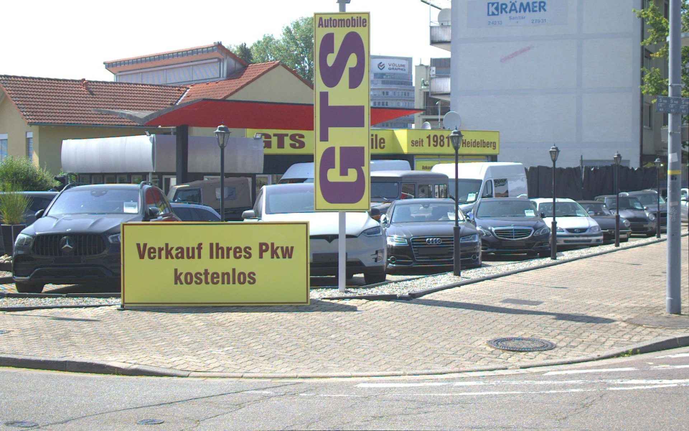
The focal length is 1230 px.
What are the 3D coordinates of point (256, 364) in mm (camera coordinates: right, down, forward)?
(-842, 1495, 12111)

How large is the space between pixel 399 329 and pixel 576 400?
14.4 ft

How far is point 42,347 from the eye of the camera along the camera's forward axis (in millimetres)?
12787

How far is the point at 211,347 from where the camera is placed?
42.5 ft

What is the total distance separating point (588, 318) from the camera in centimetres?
1438

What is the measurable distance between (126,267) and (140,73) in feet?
166

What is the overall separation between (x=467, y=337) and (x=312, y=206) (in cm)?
655

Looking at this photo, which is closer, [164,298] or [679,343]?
[679,343]

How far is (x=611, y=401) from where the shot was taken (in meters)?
9.61

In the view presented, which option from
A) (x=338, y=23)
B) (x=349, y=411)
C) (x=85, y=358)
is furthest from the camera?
(x=338, y=23)

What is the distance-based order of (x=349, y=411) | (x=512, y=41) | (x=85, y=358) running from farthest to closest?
(x=512, y=41) > (x=85, y=358) > (x=349, y=411)

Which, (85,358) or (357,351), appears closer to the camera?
(85,358)

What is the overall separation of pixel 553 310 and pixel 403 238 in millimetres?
8216

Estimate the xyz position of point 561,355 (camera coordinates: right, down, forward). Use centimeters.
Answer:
(220, 144, 1235)

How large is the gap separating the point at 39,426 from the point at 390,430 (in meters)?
2.51

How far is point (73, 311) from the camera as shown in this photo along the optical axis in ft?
51.4

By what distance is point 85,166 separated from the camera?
47.5m

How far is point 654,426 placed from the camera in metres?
8.43

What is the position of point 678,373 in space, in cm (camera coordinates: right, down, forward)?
(304, 146, 1111)

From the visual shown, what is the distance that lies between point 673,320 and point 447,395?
17.1ft

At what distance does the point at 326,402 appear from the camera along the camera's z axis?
9940 millimetres

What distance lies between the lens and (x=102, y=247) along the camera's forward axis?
18.0 meters

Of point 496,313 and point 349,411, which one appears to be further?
point 496,313
